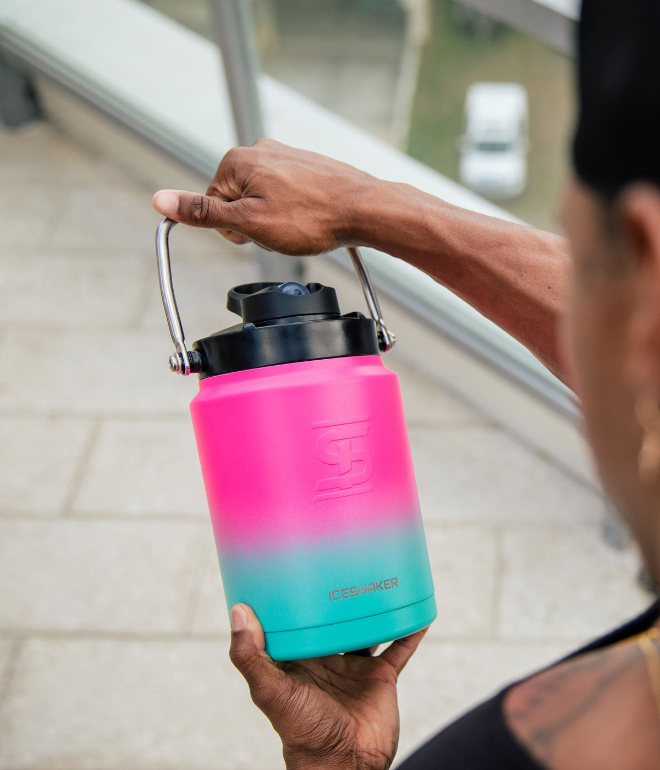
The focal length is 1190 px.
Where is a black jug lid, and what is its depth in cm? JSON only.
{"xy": [285, 329], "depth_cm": 71.1}
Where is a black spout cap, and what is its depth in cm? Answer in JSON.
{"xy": [281, 302], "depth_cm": 73.7}
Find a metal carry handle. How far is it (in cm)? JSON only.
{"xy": [174, 319], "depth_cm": 74.9}
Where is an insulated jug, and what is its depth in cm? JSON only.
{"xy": [307, 465], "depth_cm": 70.0}
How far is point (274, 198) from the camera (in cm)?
77.1
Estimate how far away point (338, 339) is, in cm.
72.3
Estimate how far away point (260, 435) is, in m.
0.70
